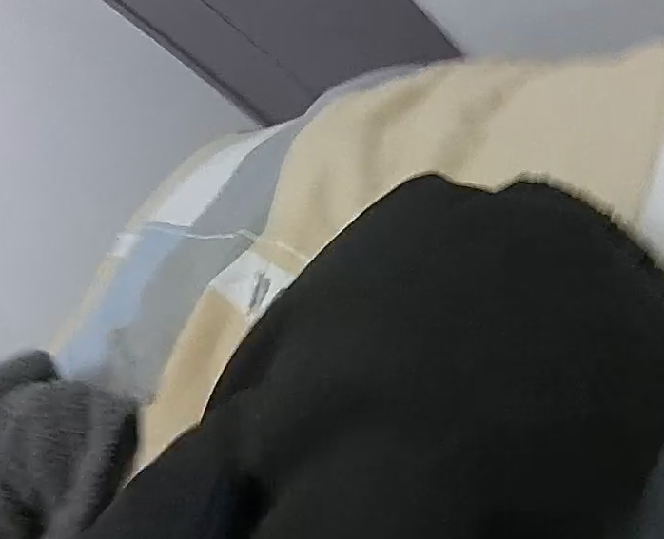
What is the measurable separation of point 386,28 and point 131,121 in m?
0.866

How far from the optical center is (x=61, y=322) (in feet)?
4.962

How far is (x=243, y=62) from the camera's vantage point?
4.729 feet

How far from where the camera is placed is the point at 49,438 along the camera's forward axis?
0.830 feet

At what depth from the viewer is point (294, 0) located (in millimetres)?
1061

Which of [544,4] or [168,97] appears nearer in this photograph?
[544,4]

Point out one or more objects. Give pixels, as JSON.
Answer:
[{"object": "black sleeve", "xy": [462, 356]}]

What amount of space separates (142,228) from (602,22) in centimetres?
63.9

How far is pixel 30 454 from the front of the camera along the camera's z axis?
0.248m

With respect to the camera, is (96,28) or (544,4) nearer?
(544,4)

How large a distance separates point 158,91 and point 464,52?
976 mm

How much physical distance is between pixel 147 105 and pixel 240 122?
0.282 meters

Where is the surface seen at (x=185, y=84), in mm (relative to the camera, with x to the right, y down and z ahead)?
(-422, -546, 1611)

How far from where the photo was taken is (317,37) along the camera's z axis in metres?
1.154

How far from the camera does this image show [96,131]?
59.46 inches

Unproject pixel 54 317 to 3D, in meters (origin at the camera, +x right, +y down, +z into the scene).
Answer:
(-0.776, 0.121, 1.504)

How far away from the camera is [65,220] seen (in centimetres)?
149.7
